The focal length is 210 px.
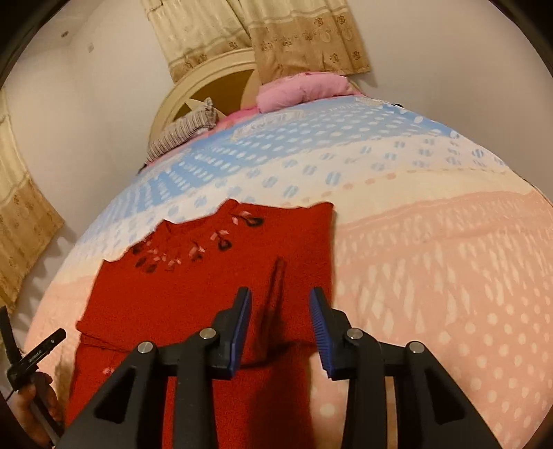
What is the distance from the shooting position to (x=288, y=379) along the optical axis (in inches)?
4.80

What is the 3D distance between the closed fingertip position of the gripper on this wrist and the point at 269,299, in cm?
4.5

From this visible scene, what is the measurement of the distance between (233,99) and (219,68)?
0.30 meters

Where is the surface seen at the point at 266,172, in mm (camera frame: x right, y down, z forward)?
(-22, -123, 387)

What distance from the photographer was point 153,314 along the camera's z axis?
0.665 ft

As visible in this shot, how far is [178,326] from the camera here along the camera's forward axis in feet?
0.59

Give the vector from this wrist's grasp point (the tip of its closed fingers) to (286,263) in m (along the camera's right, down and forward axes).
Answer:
(0.006, -0.013, 0.070)

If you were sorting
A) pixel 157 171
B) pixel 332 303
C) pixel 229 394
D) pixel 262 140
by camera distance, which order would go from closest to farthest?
pixel 229 394, pixel 332 303, pixel 262 140, pixel 157 171

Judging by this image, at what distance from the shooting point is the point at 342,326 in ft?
0.27

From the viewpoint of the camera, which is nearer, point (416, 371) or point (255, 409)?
point (416, 371)

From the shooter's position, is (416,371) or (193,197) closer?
(416,371)

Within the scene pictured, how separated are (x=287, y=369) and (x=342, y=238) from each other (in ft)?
0.46

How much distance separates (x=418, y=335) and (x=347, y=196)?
0.631 feet

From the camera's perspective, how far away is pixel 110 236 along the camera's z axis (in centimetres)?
47.6

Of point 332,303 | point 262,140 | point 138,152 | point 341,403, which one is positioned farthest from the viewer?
point 138,152

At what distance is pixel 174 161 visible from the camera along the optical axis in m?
0.89

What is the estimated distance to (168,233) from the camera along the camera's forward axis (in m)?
0.33

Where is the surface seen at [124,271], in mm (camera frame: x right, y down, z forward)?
(-272, 59, 301)

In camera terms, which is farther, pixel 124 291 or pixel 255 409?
pixel 124 291

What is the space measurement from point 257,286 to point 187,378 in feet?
0.45

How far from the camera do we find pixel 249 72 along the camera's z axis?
1211 mm

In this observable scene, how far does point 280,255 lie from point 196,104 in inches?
68.38

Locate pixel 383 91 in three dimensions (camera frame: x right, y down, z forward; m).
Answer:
(0.843, -1.189, 1.263)

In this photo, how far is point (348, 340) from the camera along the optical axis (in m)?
0.07

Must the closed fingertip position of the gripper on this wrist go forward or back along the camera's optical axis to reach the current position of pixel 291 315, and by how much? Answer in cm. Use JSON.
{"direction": "forward", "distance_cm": 2.7}

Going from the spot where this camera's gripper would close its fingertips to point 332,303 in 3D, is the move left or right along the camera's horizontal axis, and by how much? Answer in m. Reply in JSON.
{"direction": "right", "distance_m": 0.043}

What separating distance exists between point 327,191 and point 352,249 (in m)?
0.11
